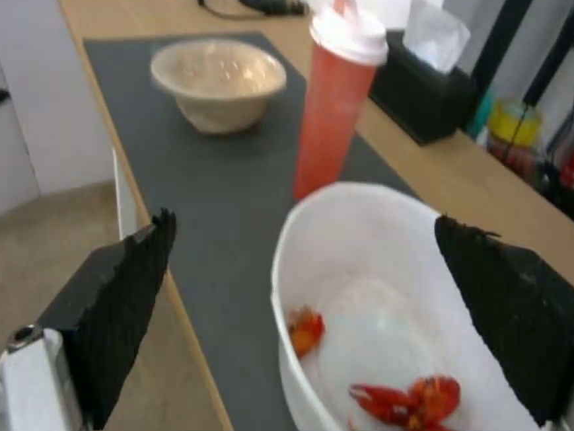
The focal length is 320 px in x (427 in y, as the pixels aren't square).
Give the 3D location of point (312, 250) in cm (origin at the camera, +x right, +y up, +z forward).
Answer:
(2.7, -2.9, 35.5)

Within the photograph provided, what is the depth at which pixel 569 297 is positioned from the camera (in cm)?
8.1

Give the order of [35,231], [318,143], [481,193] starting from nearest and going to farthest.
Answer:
[318,143], [481,193], [35,231]

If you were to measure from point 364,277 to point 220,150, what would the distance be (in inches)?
10.50

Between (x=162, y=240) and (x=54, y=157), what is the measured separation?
4.991ft

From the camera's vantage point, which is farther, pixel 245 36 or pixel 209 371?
pixel 245 36

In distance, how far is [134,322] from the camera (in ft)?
0.310

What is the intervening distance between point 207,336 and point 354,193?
19.2cm

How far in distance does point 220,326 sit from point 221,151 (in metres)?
0.238

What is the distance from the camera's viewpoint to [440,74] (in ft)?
2.035

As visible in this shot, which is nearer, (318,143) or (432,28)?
(318,143)

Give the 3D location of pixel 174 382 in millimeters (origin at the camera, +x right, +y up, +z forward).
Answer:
(-364, -403, 1015)

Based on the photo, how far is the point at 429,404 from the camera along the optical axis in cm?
29.2

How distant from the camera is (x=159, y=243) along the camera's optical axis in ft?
0.365

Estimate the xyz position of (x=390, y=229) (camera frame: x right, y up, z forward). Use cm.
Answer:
(11.6, -1.2, 36.3)

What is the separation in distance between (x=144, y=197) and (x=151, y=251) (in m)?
0.345

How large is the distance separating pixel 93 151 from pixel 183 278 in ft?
4.260

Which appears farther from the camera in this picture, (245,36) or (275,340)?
(245,36)

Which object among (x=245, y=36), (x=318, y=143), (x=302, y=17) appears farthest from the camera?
(x=302, y=17)

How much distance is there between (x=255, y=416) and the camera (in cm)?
28.9

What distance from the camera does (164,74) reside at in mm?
484

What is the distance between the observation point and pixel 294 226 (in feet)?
1.030

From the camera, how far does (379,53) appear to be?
35.5cm
